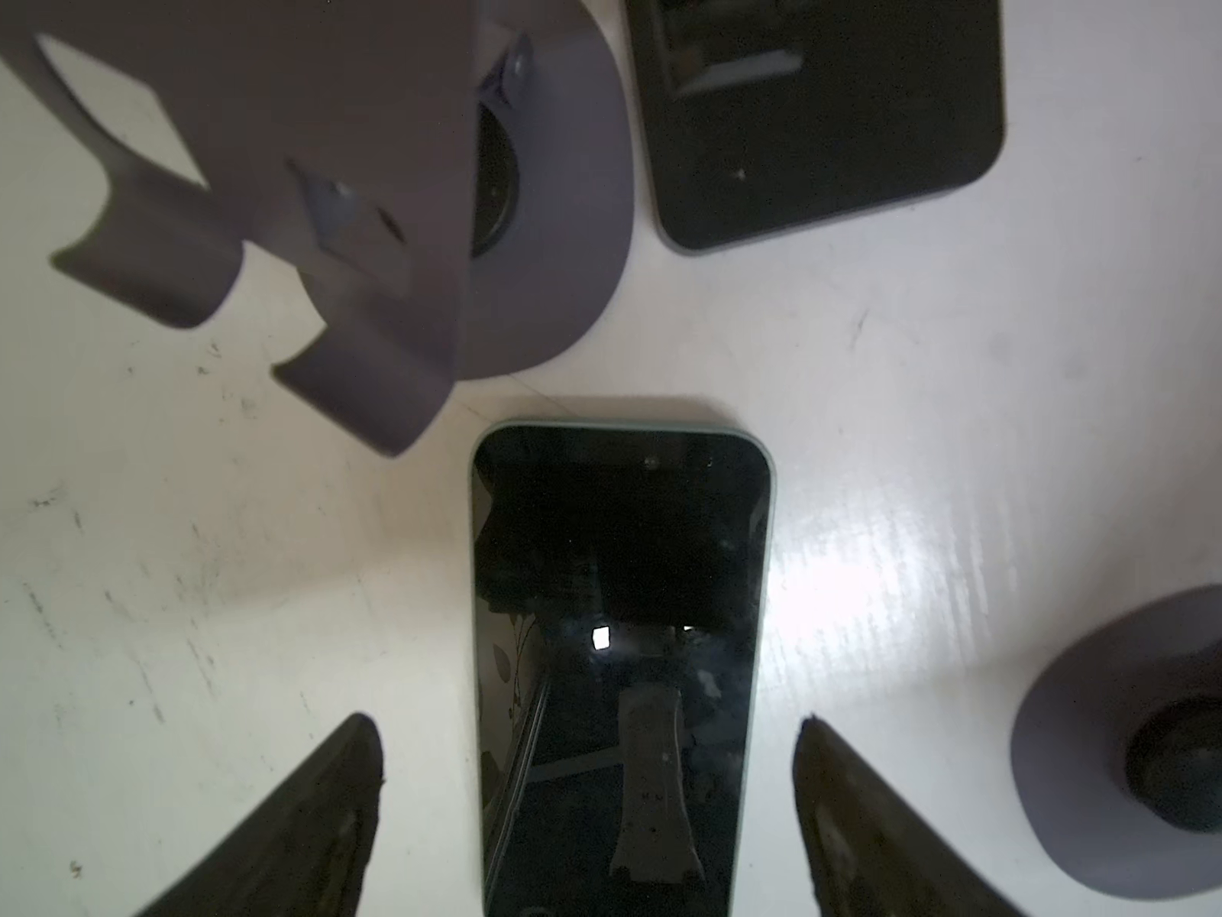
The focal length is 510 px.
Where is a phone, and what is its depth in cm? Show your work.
Position in the image: (616, 517)
Edges: (477, 669), (753, 669)
Size in pixels = 753 − 477 = 276 px
True size ≈ 7.2 cm
Distance from the camera = focal length × true size ÷ size in pixels = 510 × 7.2 ÷ 276 = 13.3 cm
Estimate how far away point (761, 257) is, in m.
0.116
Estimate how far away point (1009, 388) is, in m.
0.118
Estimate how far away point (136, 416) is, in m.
0.133
